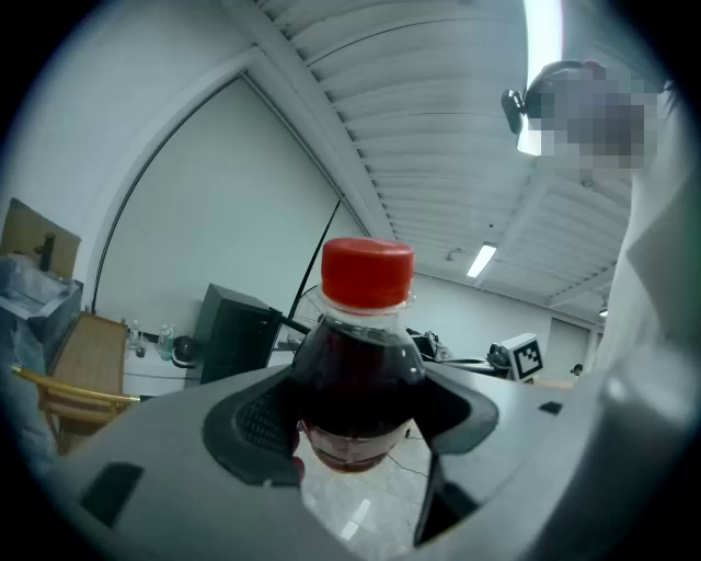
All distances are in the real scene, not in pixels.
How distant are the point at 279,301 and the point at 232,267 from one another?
646 millimetres

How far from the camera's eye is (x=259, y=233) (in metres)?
1.36

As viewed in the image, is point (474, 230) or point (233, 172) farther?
point (474, 230)

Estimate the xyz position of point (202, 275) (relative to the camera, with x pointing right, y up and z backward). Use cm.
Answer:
(-114.9, 3.7, -101.9)

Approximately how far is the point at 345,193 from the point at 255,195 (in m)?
1.25

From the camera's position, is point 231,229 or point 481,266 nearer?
point 231,229

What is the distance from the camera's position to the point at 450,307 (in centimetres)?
346.9

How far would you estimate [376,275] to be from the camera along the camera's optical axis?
6.7cm

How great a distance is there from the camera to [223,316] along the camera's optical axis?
751mm

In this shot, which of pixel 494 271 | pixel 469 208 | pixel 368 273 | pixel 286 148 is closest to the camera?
pixel 368 273

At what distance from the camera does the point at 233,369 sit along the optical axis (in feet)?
3.48

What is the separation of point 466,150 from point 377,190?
4.350ft

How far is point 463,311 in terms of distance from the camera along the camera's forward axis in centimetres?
332.1

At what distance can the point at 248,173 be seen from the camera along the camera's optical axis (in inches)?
43.72

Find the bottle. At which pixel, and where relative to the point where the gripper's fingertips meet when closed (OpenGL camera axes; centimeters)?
(356, 377), offset (-0.5, 0.6, 3.6)

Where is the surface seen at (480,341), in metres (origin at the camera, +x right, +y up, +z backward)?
(2.790, -1.320, -2.921)

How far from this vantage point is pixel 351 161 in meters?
1.73

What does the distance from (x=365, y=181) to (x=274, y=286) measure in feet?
5.82
